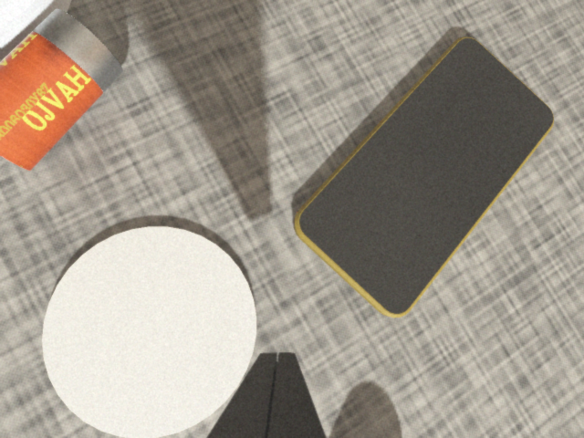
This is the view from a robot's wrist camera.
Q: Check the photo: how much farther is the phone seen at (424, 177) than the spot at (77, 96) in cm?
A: 3.1
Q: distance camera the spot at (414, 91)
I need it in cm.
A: 18.8
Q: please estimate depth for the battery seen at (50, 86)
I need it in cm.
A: 14.2
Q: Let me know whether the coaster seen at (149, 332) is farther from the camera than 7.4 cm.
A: Yes
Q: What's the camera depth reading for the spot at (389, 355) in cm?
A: 17.4
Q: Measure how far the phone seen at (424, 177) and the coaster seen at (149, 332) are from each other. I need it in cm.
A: 15.1
